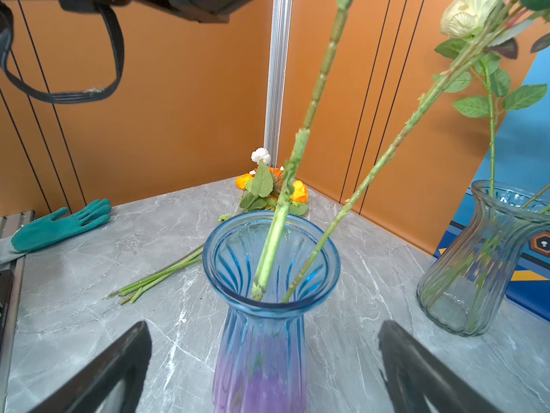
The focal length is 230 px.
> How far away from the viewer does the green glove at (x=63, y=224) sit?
About 489 mm.
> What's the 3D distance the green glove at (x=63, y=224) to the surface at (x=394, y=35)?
About 840 mm.
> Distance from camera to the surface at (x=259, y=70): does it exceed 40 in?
Nope.
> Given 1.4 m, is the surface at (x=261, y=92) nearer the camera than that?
Yep.
